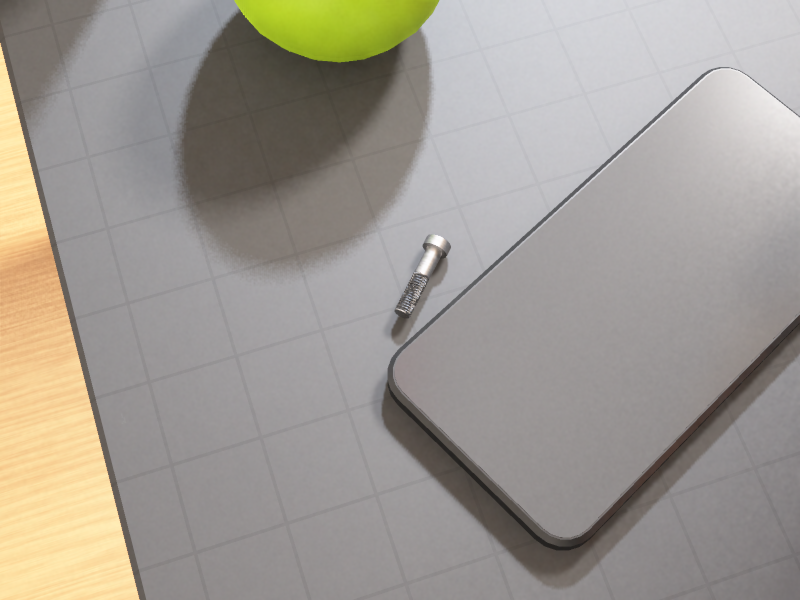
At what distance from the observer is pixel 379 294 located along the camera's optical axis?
0.366 metres

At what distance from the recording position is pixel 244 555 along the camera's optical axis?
1.103ft

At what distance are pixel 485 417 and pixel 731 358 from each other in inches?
2.78

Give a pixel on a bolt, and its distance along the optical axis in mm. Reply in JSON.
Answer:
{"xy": [422, 273], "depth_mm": 362}

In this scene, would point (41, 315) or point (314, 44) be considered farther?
point (41, 315)

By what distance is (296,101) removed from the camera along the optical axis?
39.2 cm

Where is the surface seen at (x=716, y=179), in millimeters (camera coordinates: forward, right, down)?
(374, 93, -35)

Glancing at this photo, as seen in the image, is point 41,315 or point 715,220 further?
point 41,315

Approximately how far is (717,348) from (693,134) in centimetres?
6.8

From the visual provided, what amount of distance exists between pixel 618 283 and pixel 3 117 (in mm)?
1232

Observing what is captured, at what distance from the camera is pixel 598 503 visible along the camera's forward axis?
33.5cm

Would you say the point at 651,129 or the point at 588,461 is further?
the point at 651,129

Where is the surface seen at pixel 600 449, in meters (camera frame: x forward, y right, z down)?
(0.341, 0.054, 0.040)

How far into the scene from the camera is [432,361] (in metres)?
0.350

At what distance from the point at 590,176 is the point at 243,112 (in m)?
0.107

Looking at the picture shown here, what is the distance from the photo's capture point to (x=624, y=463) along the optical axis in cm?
33.9

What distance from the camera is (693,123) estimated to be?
15.00 inches

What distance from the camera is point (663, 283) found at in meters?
0.360
